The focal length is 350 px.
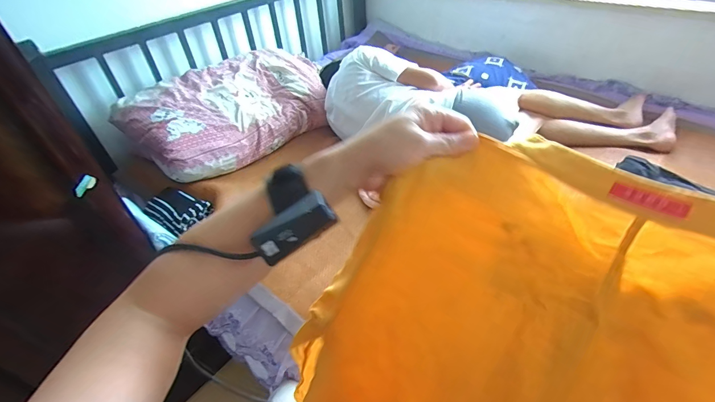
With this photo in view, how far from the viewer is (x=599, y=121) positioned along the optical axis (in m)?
1.20

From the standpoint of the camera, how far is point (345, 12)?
182.4cm

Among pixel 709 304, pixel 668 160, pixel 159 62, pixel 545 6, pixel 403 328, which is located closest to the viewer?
pixel 709 304

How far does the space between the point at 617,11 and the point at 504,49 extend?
0.41 metres

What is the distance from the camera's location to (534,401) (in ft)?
0.98

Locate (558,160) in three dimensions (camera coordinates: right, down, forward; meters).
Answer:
(0.170, -0.034, 0.299)

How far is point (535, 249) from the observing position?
30.7cm

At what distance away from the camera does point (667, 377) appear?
0.852ft

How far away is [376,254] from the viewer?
34.4 centimetres

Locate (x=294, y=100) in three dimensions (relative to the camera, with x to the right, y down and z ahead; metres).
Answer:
(-0.233, -0.372, 1.309)

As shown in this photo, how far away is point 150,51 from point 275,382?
3.818 ft

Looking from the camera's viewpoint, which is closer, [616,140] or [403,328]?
[403,328]

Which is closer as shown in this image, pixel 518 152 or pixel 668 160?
pixel 518 152

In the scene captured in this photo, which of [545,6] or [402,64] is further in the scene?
[545,6]

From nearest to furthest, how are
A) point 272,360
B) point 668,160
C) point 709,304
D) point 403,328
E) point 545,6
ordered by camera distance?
point 709,304
point 403,328
point 272,360
point 668,160
point 545,6

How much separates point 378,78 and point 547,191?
90.8 cm

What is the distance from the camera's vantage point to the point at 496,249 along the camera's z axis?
32.2 cm

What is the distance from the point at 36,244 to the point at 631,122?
184.7 centimetres

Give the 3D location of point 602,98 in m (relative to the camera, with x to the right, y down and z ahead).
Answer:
(0.942, -0.395, 1.359)

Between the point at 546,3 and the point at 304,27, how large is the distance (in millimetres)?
1066

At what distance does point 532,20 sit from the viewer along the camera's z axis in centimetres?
150.2

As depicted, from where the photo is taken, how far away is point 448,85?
1107 millimetres

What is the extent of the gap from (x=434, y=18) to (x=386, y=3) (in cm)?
26.2
